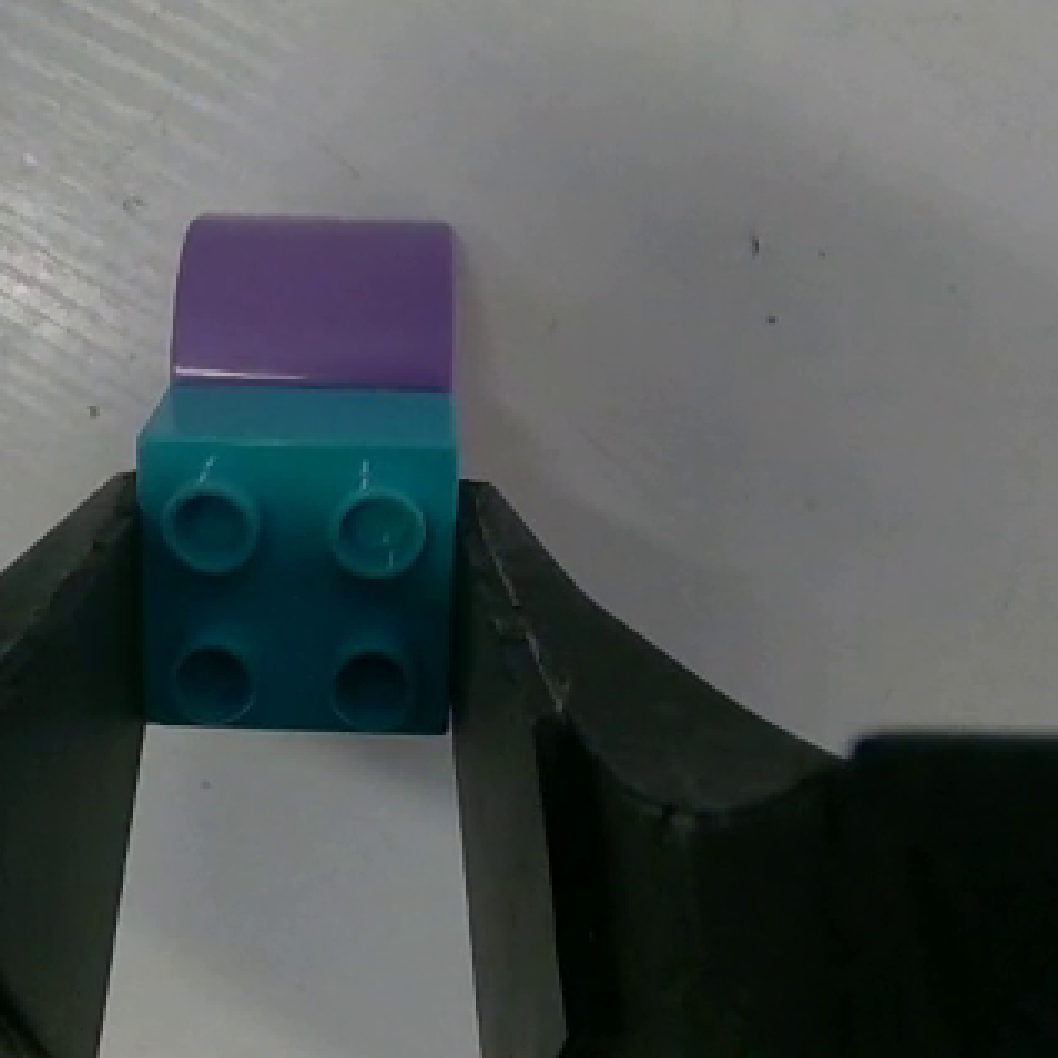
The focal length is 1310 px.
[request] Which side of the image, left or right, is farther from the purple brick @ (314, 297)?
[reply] Right.
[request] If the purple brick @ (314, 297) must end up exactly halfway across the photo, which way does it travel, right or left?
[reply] Right.
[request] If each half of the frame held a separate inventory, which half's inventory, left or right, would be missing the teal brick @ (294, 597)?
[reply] Right.
